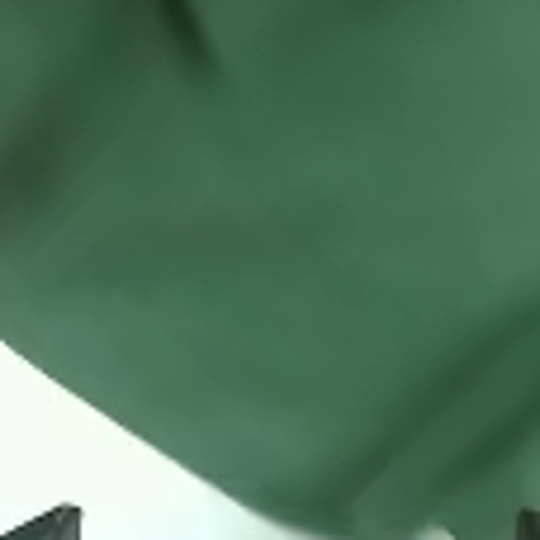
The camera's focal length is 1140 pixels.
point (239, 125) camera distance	28.6cm
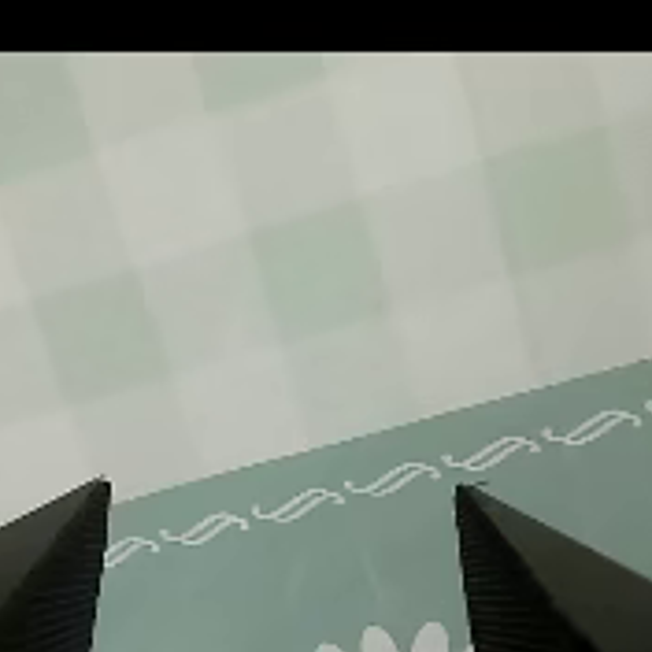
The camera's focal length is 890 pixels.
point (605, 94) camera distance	27.5cm
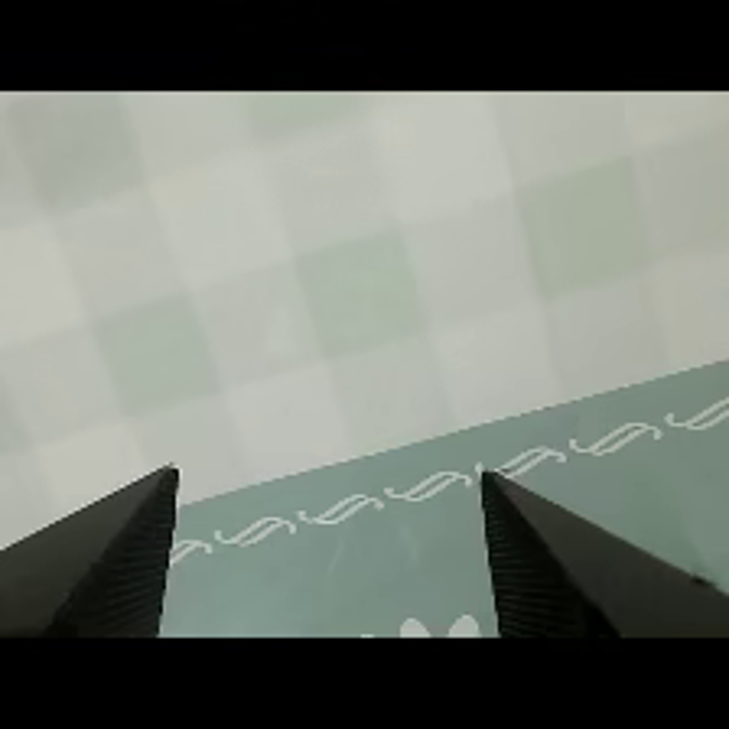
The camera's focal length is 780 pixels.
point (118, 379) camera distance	28.5cm
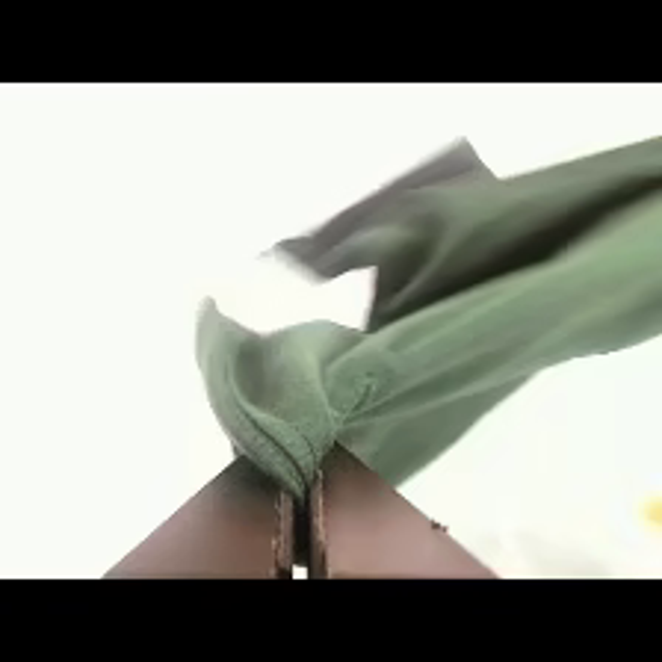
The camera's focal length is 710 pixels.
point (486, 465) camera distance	55.3cm
